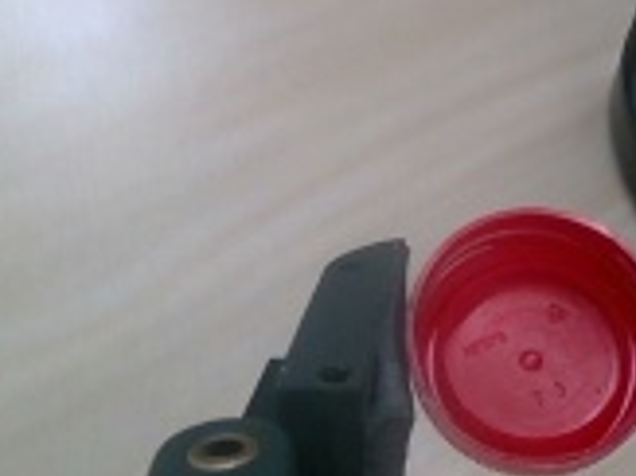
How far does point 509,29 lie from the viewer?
0.287 metres

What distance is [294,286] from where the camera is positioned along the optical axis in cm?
21.2

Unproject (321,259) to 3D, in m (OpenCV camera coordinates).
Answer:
(0.002, 0.006, 0.218)

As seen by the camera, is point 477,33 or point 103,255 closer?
point 103,255

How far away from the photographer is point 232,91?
255 millimetres

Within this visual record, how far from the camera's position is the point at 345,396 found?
0.074 m

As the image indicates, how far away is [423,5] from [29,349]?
0.171m

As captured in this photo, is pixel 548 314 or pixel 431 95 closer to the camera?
pixel 548 314

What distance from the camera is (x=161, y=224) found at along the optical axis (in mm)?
222

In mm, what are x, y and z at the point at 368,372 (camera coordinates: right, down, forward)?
(5, 12, 77)

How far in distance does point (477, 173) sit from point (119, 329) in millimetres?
106

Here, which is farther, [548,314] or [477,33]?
[477,33]

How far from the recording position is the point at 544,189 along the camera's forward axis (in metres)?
0.239

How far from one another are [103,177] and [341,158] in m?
0.063

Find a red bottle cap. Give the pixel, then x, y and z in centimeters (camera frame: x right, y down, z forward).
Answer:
(536, 341), at (2.4, 1.2, 9.2)

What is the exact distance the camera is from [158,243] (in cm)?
21.8

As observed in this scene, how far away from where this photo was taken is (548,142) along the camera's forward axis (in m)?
0.251

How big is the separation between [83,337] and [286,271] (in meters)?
0.049
